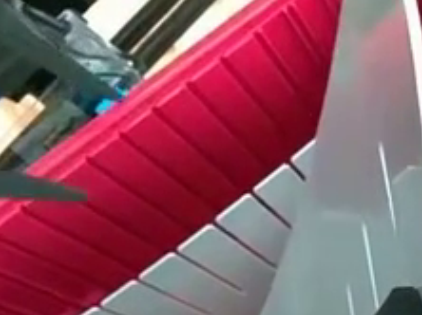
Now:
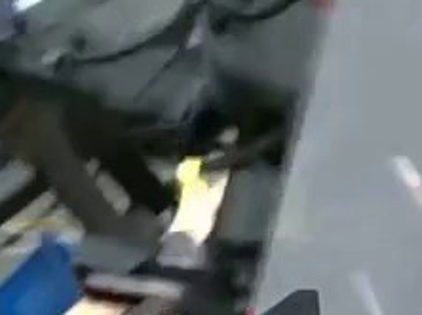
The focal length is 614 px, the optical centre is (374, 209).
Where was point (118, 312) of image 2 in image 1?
[28, 120]
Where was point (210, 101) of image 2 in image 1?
out of view
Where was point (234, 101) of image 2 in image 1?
out of view
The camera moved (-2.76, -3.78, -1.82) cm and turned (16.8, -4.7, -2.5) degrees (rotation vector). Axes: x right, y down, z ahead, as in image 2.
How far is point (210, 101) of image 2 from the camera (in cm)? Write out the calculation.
Same point in image 1: out of view, so can't triangulate
Estimated depth ≈ 34.6 cm
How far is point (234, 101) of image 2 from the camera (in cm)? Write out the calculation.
Same point in image 1: out of view, so can't triangulate
Estimated depth ≈ 33.0 cm
